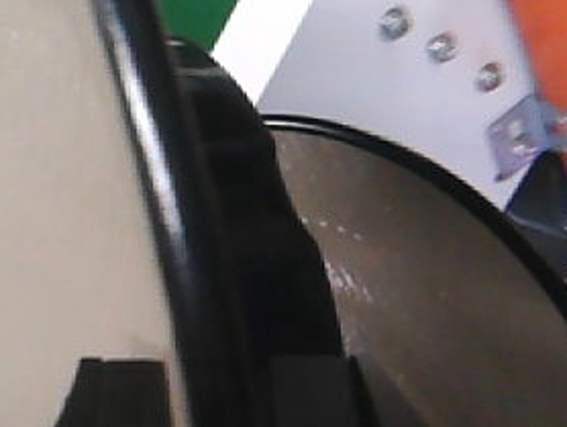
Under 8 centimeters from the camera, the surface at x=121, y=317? no
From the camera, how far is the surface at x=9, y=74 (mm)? 161 millimeters
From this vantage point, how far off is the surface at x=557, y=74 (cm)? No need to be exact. 58 centimeters
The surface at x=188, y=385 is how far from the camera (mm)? 93 millimeters
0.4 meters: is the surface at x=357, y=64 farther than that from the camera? yes
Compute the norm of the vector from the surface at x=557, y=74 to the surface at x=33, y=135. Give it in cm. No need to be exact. 47 centimeters
